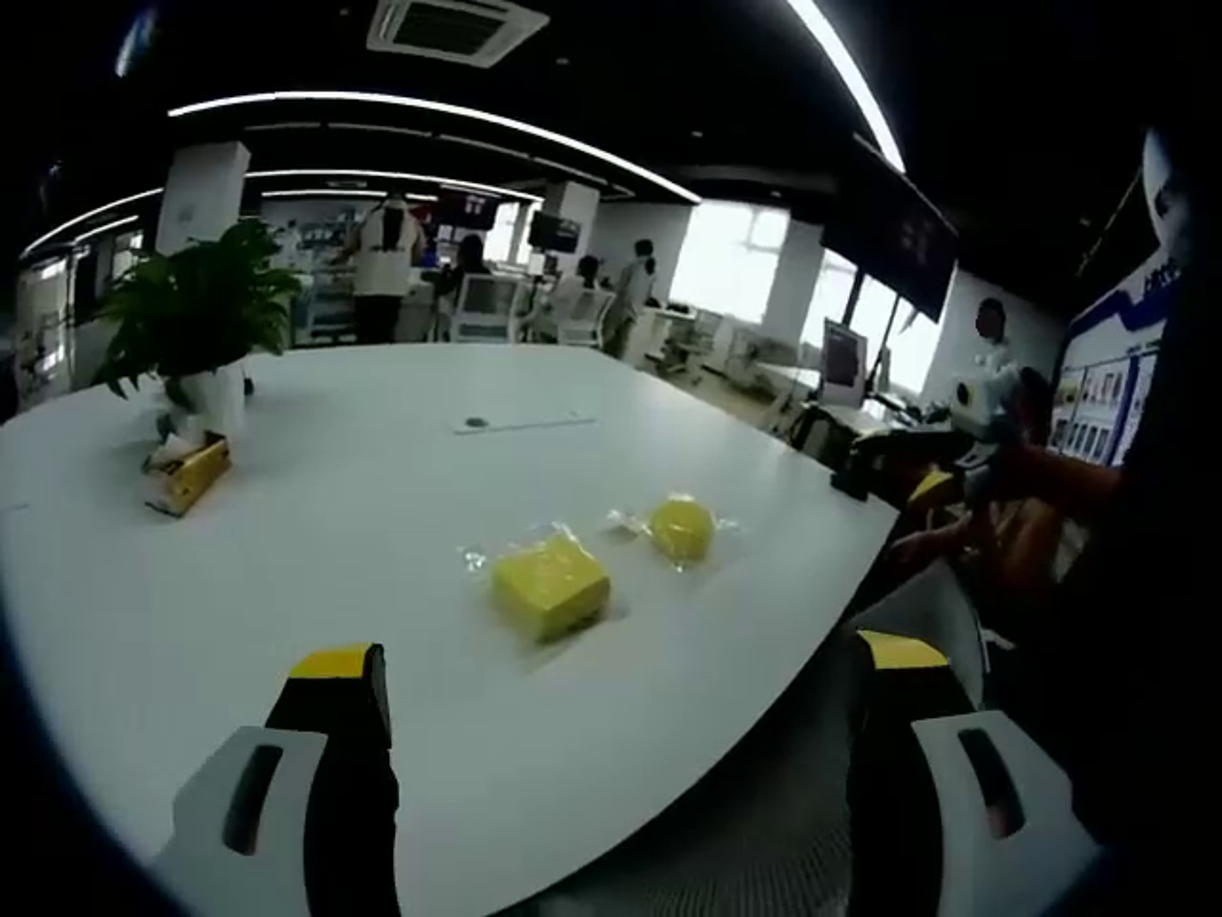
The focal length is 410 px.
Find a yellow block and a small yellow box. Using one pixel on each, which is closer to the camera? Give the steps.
Yellow block: at (680, 524), depth ≈ 46.4 cm
Small yellow box: at (548, 587), depth ≈ 32.2 cm
Comparison: 32.2 < 46.4
Closer to the camera: small yellow box
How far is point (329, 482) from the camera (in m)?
0.411
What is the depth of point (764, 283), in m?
4.739
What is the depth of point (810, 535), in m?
0.584
